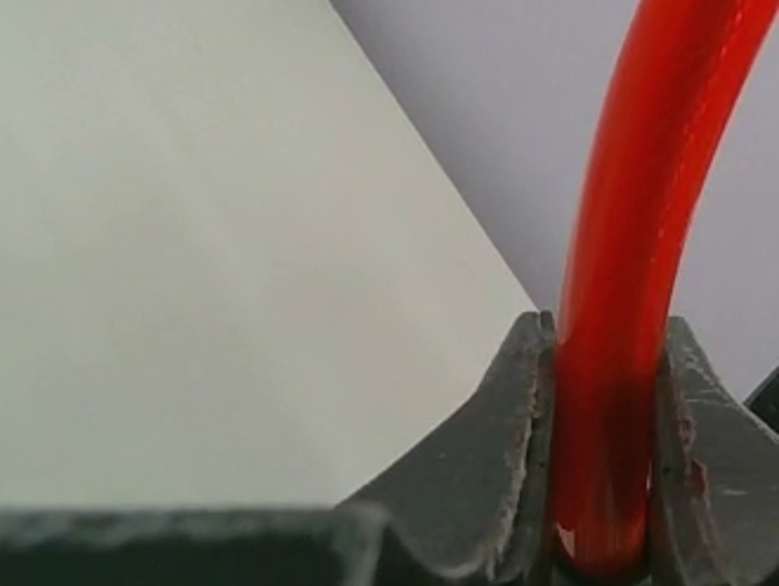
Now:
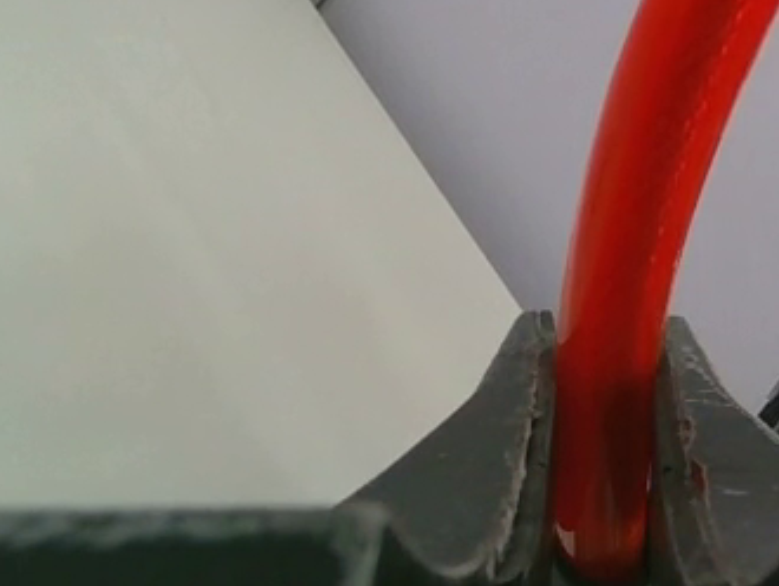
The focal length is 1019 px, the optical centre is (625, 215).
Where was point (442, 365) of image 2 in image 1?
[449, 352]
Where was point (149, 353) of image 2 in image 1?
[158, 338]
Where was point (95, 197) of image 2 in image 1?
[104, 182]
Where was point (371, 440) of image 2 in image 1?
[378, 428]
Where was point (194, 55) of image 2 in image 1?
[203, 40]
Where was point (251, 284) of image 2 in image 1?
[259, 270]
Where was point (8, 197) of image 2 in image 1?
[17, 181]
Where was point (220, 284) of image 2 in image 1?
[228, 270]
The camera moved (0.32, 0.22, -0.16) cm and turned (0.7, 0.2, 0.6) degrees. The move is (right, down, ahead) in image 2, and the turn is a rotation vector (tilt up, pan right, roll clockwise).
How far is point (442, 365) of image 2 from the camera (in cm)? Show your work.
Same point in image 1: (449, 352)
Lens distortion: small
Corrected for the turn = (449, 352) rotated by (-0.7, -0.2, -0.6) degrees = (447, 367)
Shift in x = 447 - 442 = 5 px, too small to triangulate
Depth by eye ≈ 74.5 cm
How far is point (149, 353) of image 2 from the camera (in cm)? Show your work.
Same point in image 1: (158, 338)
Lens distortion: small
Corrected for the turn = (158, 338) rotated by (-0.7, -0.2, -0.6) degrees = (154, 356)
Shift in x = 154 - 149 = 5 px, too small to triangulate
Depth by eye ≈ 54.5 cm
